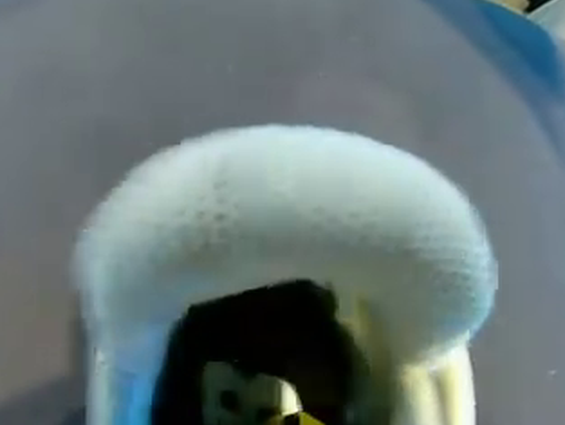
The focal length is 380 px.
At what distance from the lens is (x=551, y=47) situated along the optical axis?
251mm

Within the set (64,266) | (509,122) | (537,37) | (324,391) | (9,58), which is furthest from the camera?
(537,37)

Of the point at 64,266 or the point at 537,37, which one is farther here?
the point at 537,37

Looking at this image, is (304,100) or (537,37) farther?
(537,37)

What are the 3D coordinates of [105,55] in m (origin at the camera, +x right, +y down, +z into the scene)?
(-0.090, -0.084, 0.170)

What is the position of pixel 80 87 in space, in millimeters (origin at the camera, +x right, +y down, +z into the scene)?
(-98, -64, 162)

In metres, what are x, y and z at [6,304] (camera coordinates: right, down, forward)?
(-0.116, 0.033, 0.126)

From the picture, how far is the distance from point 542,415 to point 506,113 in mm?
179

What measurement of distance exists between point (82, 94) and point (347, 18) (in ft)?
0.492

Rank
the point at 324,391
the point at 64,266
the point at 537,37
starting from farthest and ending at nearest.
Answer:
the point at 537,37, the point at 64,266, the point at 324,391

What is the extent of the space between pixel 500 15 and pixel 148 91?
0.894 ft

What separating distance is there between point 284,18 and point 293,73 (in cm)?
4.1

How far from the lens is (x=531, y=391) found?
0.150 m

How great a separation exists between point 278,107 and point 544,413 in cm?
20.9

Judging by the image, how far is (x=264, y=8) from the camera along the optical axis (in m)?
0.196

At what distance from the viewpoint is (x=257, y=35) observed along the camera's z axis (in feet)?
0.615

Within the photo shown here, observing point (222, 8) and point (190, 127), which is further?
point (222, 8)

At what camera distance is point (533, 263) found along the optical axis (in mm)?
173

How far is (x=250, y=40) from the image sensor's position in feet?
0.609

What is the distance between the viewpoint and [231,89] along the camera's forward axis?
173 millimetres

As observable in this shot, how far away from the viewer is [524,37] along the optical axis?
9.59 inches

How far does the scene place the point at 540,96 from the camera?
22.1cm

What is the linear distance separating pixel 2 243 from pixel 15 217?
0.012 metres
